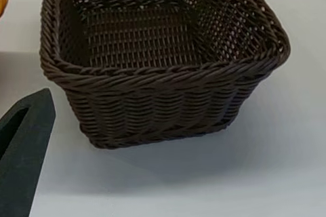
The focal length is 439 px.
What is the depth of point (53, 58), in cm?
32.6
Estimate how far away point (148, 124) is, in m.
0.370
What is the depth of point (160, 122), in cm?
37.3
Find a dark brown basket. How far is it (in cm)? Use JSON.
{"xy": [160, 31], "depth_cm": 53.7}
